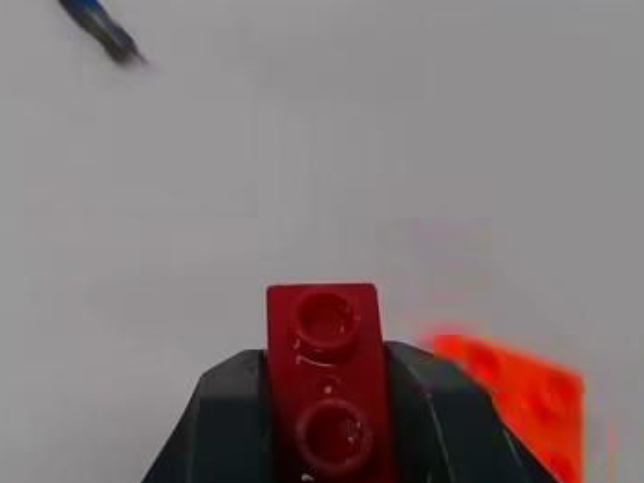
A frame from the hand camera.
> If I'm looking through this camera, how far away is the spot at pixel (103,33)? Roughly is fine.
around 18 cm
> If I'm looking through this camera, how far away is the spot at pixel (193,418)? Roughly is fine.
around 7 cm
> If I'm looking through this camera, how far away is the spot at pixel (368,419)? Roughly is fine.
around 8 cm
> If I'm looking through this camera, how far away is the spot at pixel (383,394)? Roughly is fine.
around 9 cm
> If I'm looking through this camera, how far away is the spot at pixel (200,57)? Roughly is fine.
around 18 cm
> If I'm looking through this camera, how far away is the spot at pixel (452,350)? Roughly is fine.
around 13 cm
